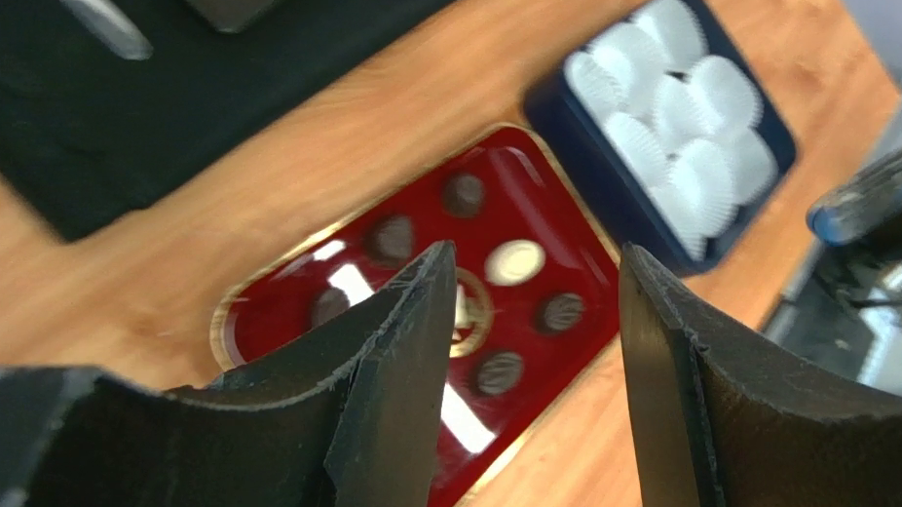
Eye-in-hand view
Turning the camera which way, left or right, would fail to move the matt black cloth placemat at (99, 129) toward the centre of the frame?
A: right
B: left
A
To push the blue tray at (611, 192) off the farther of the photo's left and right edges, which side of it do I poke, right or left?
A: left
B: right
B
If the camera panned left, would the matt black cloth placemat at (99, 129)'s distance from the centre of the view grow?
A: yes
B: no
B
